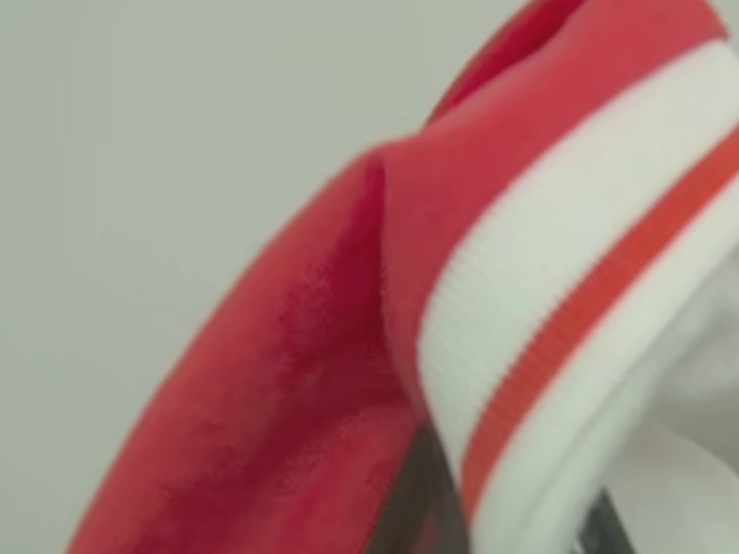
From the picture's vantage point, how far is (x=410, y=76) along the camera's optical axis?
51.3 centimetres

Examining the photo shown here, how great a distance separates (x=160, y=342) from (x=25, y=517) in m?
0.11

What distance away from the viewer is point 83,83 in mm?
429

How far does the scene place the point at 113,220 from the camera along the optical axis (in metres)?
0.45

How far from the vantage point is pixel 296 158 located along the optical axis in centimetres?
49.4

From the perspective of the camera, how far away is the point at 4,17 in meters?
0.41

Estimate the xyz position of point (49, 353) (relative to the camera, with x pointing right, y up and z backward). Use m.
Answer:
(-0.148, -0.037, -0.458)

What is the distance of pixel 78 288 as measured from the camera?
455mm

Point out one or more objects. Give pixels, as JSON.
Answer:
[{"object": "garment", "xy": [251, 526]}]

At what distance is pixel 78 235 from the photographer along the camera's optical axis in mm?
447

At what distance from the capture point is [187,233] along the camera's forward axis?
0.47 meters

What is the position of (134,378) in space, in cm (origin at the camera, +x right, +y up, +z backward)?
(-11.5, -5.1, -48.3)
